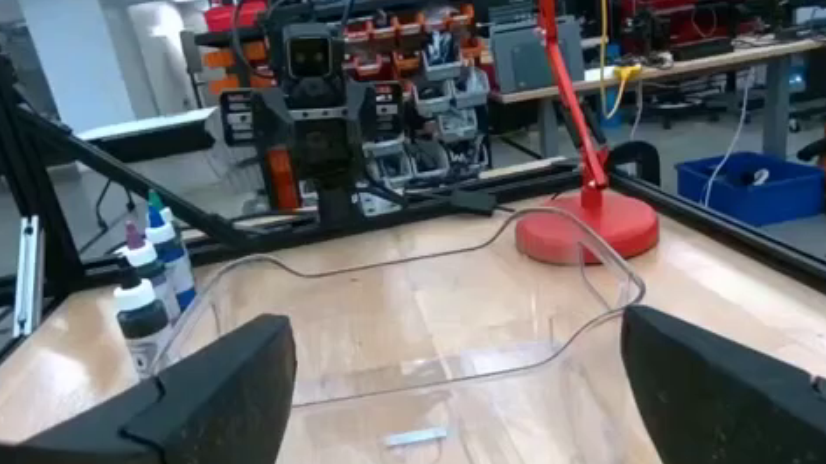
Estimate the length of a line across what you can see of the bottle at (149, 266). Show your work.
Actual span ≈ 8.9 cm
Edge pixels: (126, 233), (179, 309)
Span in pixels = √((179 - 126)² + (309 - 233)²) = 93 px
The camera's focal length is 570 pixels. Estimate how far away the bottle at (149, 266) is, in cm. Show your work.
Depth = focal length × actual span / span in pixels = 570 × 8.9 / 93 = 54.5 cm
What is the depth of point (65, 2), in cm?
413.3
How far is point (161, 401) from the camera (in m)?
0.066
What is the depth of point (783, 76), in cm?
278.9
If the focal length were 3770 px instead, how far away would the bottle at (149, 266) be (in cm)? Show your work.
Depth = focal length × actual span / span in pixels = 3770 × 8.9 / 93 = 360.8 cm
